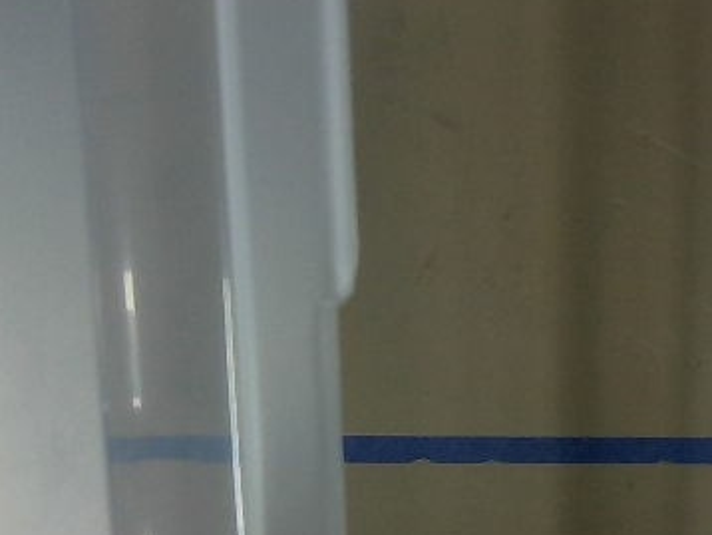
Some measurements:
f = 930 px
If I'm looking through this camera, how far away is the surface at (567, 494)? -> 322 mm
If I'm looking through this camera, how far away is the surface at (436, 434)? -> 324 mm
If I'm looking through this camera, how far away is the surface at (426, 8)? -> 310 mm
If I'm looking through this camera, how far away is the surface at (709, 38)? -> 302 mm
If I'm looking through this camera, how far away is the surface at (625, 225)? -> 311 mm
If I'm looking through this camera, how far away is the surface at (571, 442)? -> 320 mm
